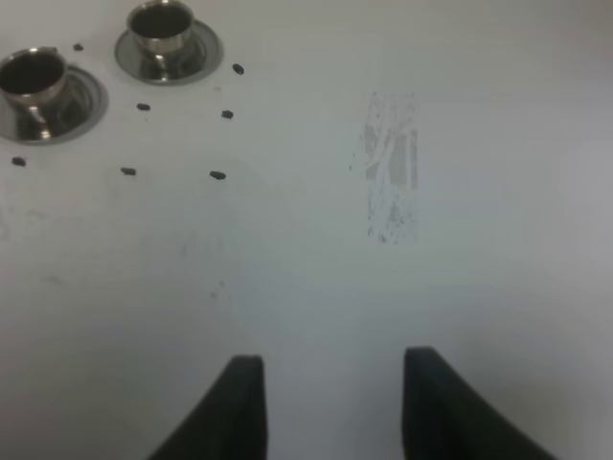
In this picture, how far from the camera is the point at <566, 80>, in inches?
21.2 in.
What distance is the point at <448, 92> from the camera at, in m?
Roughly 0.526 m.
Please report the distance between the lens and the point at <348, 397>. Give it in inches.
The camera is 14.3 in from the point at <348, 397>.
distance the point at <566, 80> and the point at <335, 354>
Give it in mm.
Close to 347 mm.
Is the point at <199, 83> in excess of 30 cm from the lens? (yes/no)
yes
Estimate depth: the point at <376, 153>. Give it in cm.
I'd say 48.0 cm.
